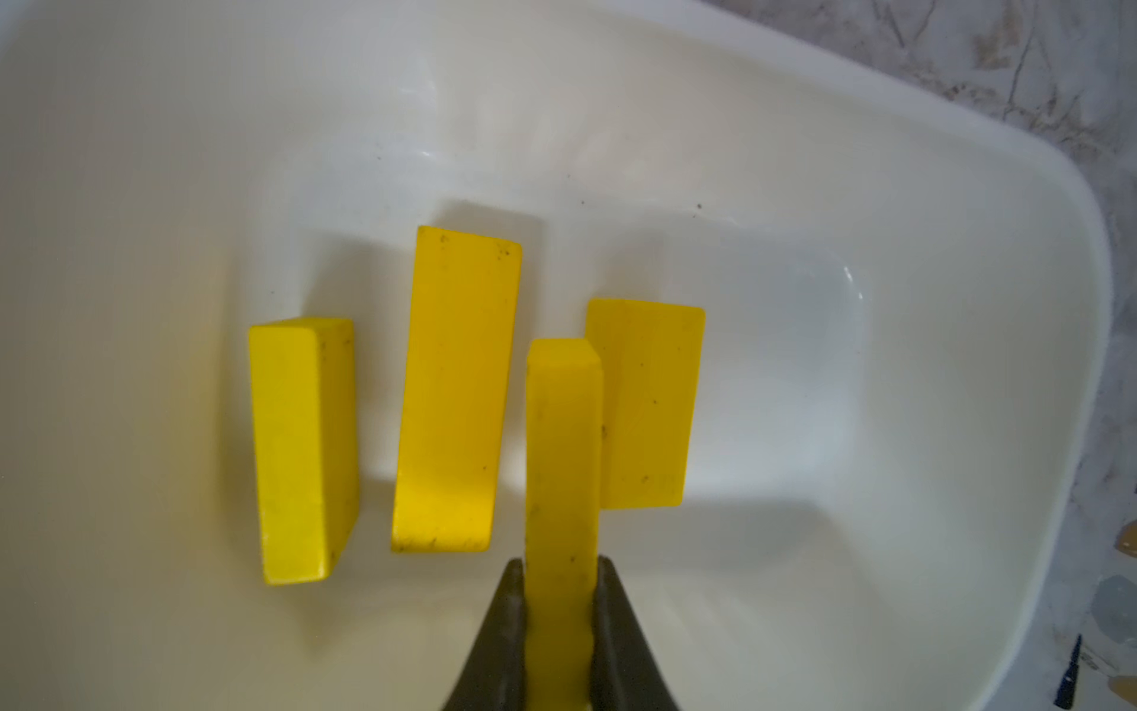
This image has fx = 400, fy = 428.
Test: the top yellow block at (468, 268) width greater than 2 inches? Answer yes or no.
no
Whats the length of the top yellow block at (468, 268)
Use a full sentence.
The estimated length of the top yellow block at (468, 268) is 3.4 inches.
Does the white tub or the top yellow block at (468, 268) sit farther from the camera? Use a full sentence.
Between the white tub and the top yellow block at (468, 268), the greater distance from the camera belongs to the white tub.
